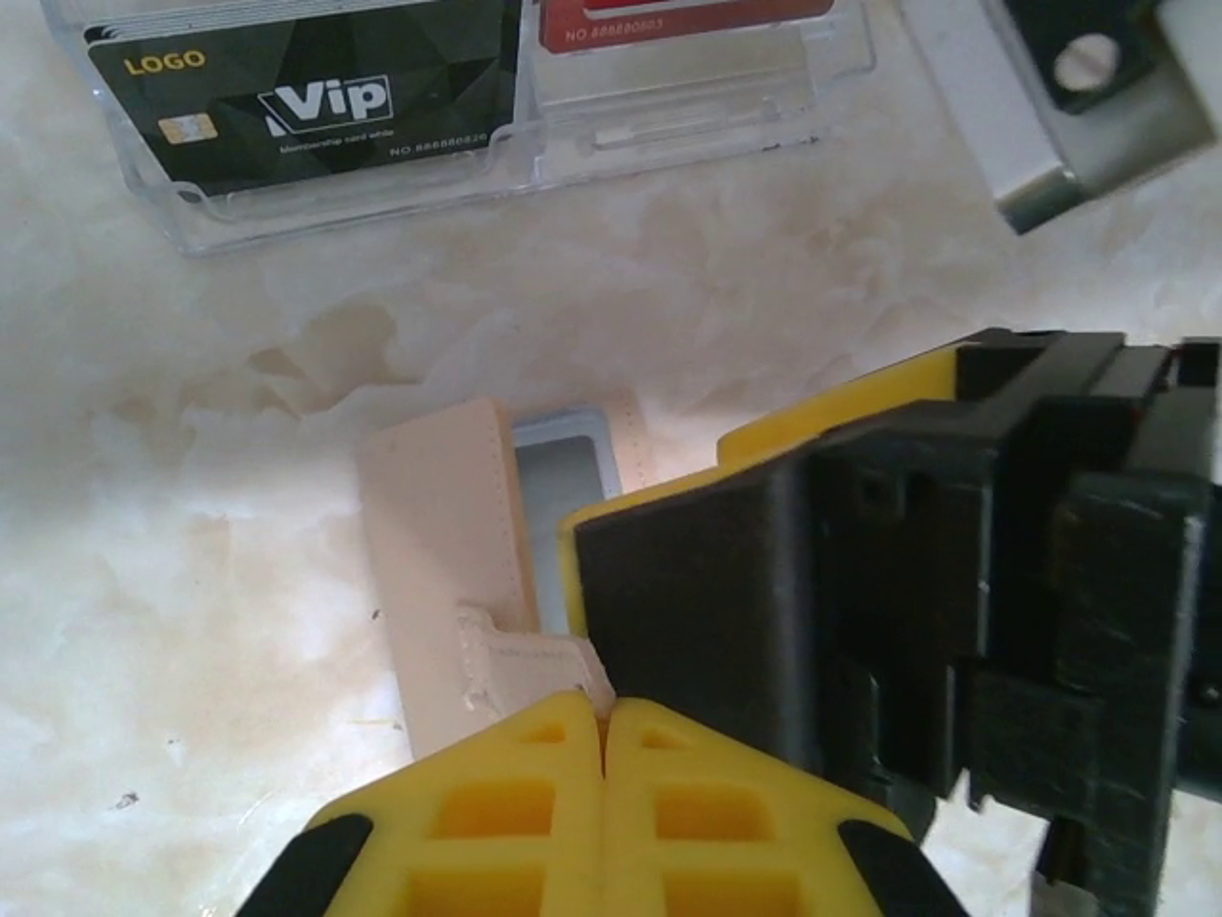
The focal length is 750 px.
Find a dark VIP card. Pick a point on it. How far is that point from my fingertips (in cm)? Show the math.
Where the fingertips would meet: pixel (604, 739), depth ≈ 9.4 cm
Dark VIP card: pixel (264, 104), depth ≈ 17.3 cm
Ahead = object depth - fingertip depth = 17.3 - 9.4 = 7.9 cm
Right of the fingertips ≈ -7.9 cm
Down from the fingertips ≈ -11.8 cm
Distance = √(ahead² + right² + down²) = √(7.9² + (-7.9)² + (-11.8)²) = 16.2 cm
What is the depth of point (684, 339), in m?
0.229
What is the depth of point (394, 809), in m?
0.065
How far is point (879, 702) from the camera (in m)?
0.089
